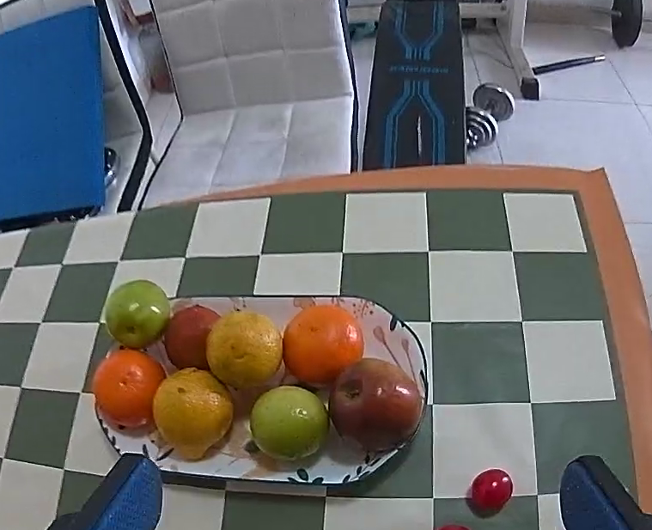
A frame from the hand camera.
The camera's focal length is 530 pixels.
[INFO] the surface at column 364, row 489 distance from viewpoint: 37.2 centimeters
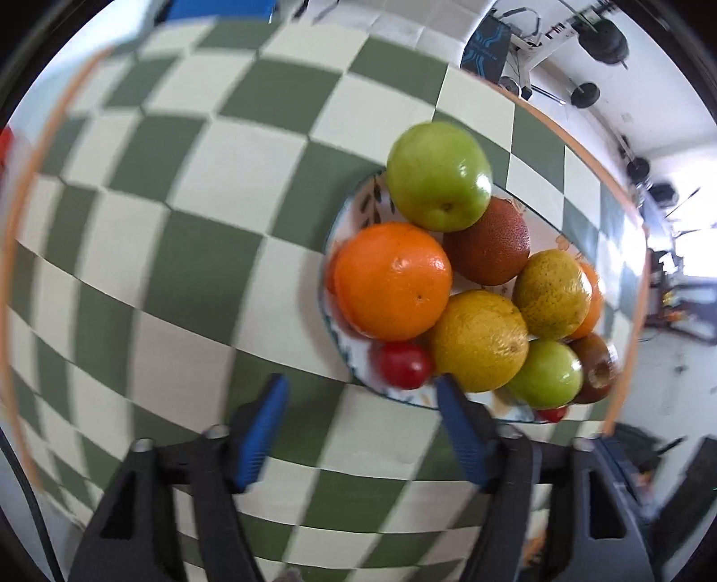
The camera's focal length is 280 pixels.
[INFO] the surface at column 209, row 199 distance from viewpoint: 15.7 centimeters
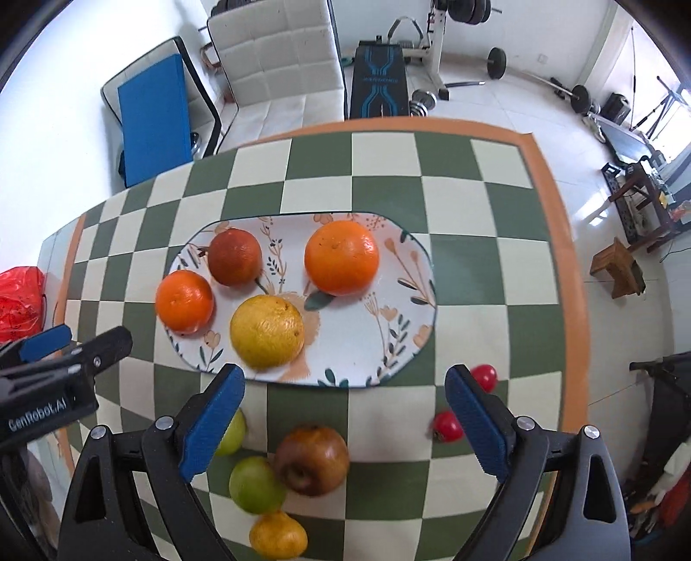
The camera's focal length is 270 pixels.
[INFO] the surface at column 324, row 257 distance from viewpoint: 20.8 centimeters
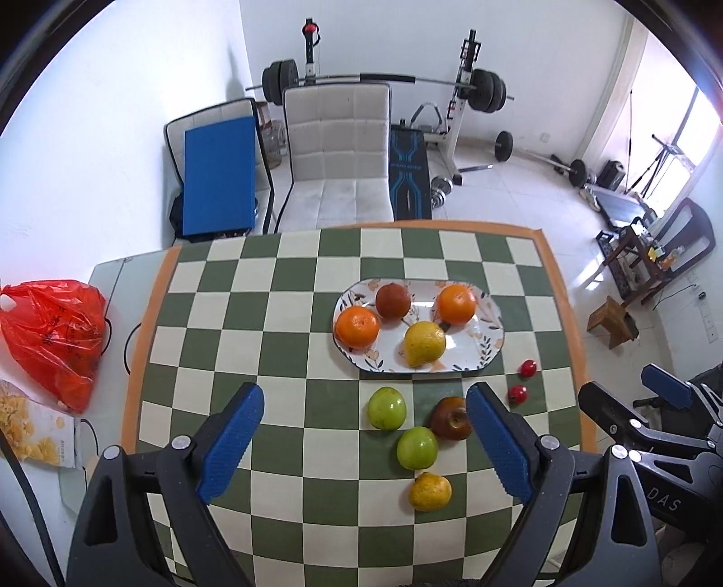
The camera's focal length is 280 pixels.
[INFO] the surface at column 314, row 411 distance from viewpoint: 38.4 centimeters
